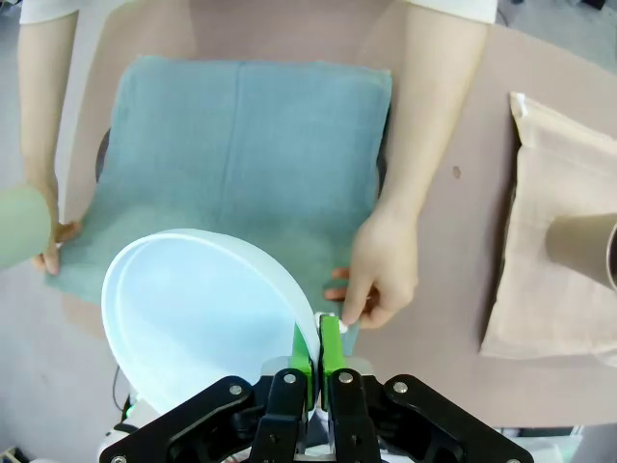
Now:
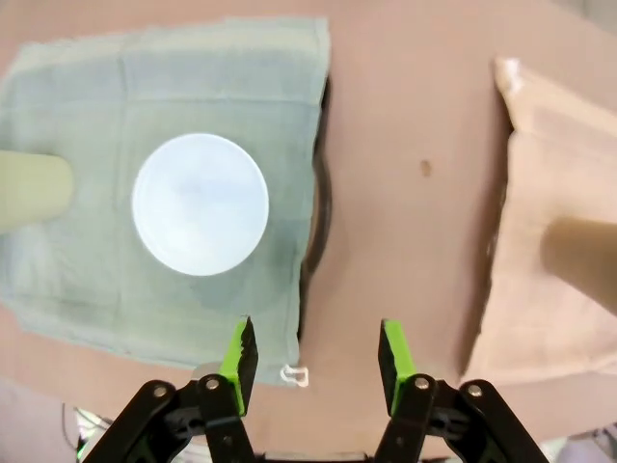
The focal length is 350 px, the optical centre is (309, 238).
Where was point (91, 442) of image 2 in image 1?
[138, 407]
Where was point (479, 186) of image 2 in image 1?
[495, 188]
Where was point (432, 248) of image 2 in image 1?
[459, 233]
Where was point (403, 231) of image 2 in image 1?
[437, 219]
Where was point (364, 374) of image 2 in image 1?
[403, 335]
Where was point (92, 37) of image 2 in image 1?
[203, 55]
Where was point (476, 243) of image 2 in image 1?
[493, 232]
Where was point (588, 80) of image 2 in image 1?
[587, 108]
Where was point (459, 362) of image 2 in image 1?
[479, 332]
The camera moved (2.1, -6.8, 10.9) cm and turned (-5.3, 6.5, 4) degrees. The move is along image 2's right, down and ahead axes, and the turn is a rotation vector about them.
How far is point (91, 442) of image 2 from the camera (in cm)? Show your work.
In image 1: (138, 407)
Lens distortion: too large to triangulate
Depth ≈ 47.6 cm
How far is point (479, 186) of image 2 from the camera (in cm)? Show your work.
In image 1: (495, 188)
Lens distortion: too large to triangulate
Depth ≈ 31.8 cm
